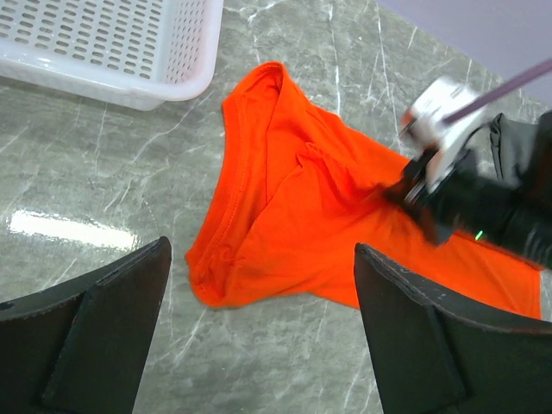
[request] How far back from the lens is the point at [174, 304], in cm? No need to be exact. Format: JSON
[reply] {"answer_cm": 33}
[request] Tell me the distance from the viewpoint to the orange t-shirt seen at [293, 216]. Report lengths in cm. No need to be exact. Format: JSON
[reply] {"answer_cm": 39}
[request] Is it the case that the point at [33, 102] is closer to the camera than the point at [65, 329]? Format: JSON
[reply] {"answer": false}
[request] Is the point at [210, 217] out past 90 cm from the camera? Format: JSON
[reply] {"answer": false}
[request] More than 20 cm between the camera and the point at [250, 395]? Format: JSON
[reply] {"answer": true}
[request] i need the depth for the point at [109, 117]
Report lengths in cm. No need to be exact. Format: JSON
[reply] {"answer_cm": 34}
